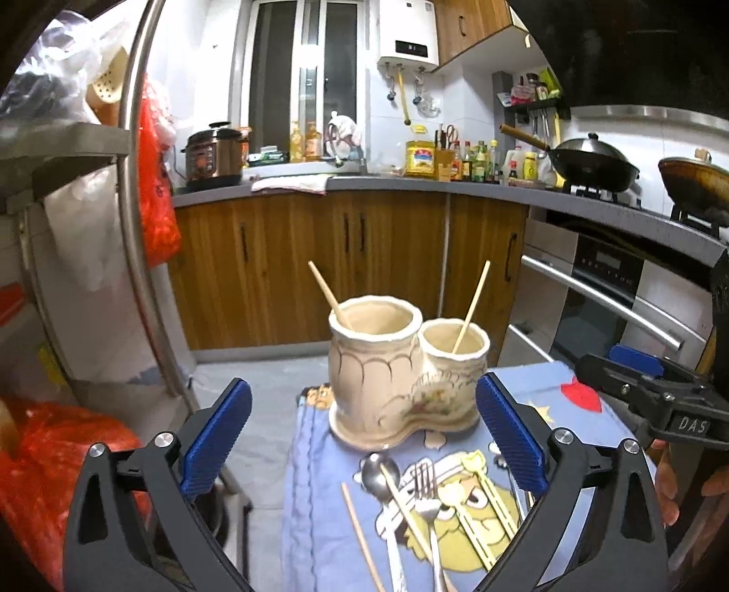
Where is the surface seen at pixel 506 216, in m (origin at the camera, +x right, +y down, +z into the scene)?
(0.437, -0.262, 0.761)

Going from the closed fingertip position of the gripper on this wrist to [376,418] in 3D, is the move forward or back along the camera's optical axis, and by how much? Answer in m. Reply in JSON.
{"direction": "forward", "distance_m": 0.120}

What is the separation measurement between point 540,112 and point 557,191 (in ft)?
1.42

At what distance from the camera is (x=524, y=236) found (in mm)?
698

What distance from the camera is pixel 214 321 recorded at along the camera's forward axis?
1.11m

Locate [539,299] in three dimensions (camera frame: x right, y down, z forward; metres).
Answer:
(0.477, -0.004, 0.665)

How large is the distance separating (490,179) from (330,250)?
0.90 m

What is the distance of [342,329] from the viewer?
0.768 feet

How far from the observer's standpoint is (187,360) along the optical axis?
3.595ft

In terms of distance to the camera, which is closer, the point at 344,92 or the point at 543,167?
the point at 543,167

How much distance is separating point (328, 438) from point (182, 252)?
1.02 m

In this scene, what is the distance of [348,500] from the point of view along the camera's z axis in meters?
0.22

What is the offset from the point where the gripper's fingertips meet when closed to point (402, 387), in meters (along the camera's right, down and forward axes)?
(0.033, 0.042, 0.110)

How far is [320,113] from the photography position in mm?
1441

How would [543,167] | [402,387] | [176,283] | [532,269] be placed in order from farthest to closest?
[543,167]
[176,283]
[532,269]
[402,387]

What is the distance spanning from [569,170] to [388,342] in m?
0.91

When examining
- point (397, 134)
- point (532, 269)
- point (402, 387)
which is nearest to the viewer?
point (402, 387)

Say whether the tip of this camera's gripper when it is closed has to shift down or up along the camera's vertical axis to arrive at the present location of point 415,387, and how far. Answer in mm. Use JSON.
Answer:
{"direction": "down", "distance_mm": 45}

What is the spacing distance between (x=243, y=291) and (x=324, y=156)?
0.94m

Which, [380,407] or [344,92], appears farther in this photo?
[344,92]

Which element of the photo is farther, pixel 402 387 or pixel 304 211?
pixel 304 211

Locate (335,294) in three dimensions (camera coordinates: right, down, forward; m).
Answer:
(-0.126, -0.026, 1.180)

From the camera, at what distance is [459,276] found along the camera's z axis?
1101mm

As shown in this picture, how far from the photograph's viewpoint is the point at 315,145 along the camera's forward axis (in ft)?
4.70

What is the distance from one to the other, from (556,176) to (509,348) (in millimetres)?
894

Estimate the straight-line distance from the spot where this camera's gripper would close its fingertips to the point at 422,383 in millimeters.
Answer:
143

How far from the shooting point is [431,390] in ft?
0.86
